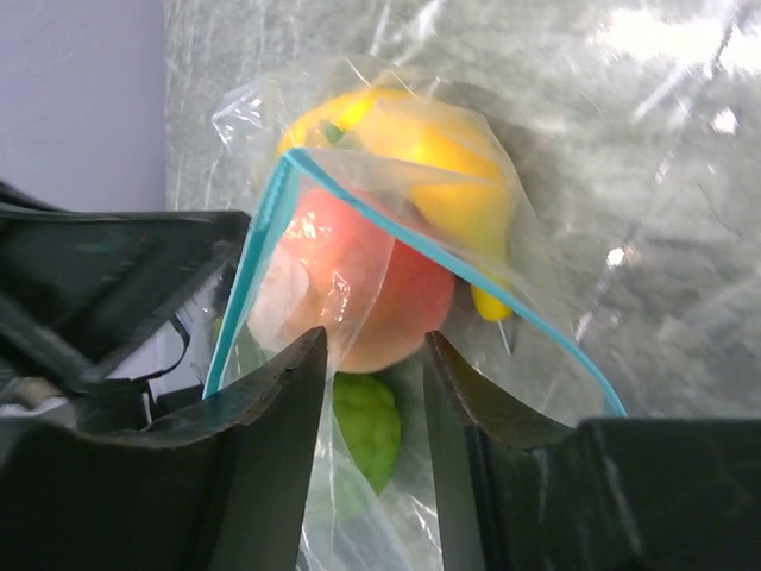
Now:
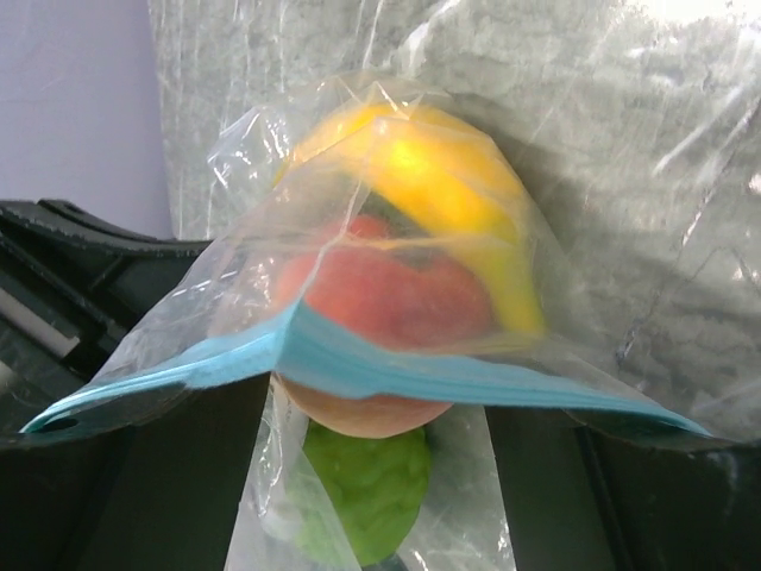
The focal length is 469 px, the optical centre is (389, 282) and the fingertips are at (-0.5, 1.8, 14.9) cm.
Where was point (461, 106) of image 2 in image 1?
[465, 74]
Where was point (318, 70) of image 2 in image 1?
[330, 47]
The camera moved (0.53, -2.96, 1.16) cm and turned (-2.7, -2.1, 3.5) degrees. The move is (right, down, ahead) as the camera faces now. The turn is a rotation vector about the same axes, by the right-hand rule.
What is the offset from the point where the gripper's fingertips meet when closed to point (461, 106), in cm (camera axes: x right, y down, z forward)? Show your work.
Match in image 1: (465, 74)
Lens distortion: small
Without the rotation = (465, 74) rotated by (2.7, 2.1, -3.5) degrees = (471, 41)
Parallax in y = 41 − 106 = -65 px
Pixels from centre = 41 − 282 = -241 px
Depth = (focal length × move down − pixels from centre × move ahead) ÷ parallax = (469 × (-2.96) − (-241) × 1.16) ÷ (-65) = (-1388.24 − (-279.56)) ÷ (-65) = -1108.68 ÷ (-65) = 17.1 cm
Right of the camera = (x − centre x) × depth ÷ focal length = (461 − 389) × 17.1 ÷ 469 = 2.6 cm
Down from the camera = (y − centre y) × depth ÷ focal length = (106 − 282) × 17.1 ÷ 469 = -6.4 cm
From the fingertips = (right, down, depth) − fingertips = (2.6, -6.4, 17.1) − (-0.5, 1.8, 14.9) = (3.1, -8.2, 2.2) cm
Between the fingers? no
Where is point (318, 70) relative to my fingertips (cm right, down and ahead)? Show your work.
Match in image 1: (330, 47)
Lens distortion: small
Without the rotation = (330, 47) rotated by (2.7, 2.1, -3.5) degrees = (331, 23)
Parallax in y = 23 − 70 = -47 px
Pixels from centre = 23 − 282 = -259 px
Depth = (focal length × move down − pixels from centre × move ahead) ÷ parallax = (469 × (-2.96) − (-259) × 1.16) ÷ (-47) = (-1388.24 − (-300.44)) ÷ (-47) = -1087.8 ÷ (-47) = 23.1 cm
Right of the camera = (x − centre x) × depth ÷ focal length = (318 − 389) × 23.1 ÷ 469 = -3.5 cm
Down from the camera = (y − centre y) × depth ÷ focal length = (70 − 282) × 23.1 ÷ 469 = -10.4 cm
From the fingertips = (right, down, depth) − fingertips = (-3.5, -10.4, 23.1) − (-0.5, 1.8, 14.9) = (-3.0, -12.2, 8.2) cm
Between the fingers? no
